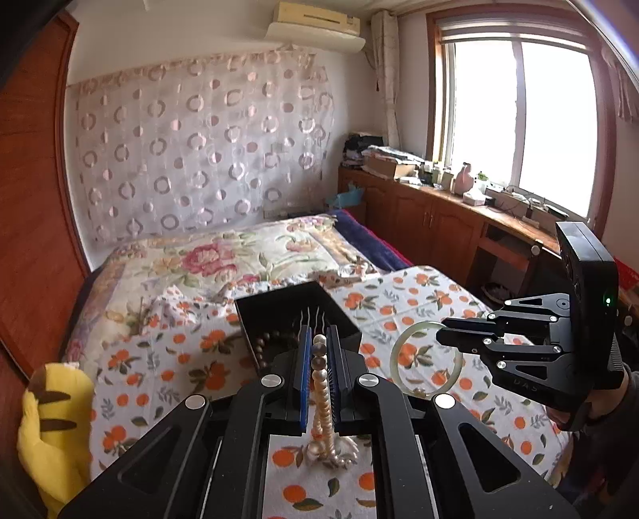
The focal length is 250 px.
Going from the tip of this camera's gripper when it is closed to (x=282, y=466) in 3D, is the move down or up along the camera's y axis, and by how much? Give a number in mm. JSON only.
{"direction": "down", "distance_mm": 161}

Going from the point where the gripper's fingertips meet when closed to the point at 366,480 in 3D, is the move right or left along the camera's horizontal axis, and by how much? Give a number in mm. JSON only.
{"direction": "right", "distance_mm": 47}

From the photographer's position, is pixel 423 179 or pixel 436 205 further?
pixel 423 179

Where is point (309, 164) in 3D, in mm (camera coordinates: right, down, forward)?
(-85, -967, 2079)

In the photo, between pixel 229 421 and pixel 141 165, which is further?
pixel 141 165

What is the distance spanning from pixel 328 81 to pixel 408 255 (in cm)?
171.3

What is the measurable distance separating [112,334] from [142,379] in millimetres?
504

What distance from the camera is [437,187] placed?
64.34 inches

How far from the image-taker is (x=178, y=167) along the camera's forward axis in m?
1.603

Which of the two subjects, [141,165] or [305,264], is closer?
[305,264]

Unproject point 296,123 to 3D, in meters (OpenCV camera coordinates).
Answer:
(-0.196, -1.279, 1.851)

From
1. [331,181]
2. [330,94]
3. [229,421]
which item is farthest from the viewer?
[331,181]

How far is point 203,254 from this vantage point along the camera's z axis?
1.119 meters

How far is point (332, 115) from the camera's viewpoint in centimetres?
195.2

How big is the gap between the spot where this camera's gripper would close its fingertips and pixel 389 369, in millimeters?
215

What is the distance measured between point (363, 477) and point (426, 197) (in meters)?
1.604

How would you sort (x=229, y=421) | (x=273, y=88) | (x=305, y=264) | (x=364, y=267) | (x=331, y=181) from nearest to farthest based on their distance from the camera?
(x=229, y=421)
(x=364, y=267)
(x=305, y=264)
(x=273, y=88)
(x=331, y=181)

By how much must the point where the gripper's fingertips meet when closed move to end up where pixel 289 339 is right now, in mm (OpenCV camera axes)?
(-41, 59, 197)

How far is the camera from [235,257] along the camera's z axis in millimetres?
1093

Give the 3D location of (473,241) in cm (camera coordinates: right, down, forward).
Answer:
(89.5, -17.3, 121.9)

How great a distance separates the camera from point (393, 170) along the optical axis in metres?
1.668

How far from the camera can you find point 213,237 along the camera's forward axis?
127.7cm

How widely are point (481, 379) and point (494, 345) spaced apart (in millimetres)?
181

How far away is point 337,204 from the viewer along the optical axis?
191.8cm

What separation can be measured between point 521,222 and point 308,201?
1.801 m

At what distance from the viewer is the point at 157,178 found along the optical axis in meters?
1.552

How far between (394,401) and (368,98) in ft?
8.711
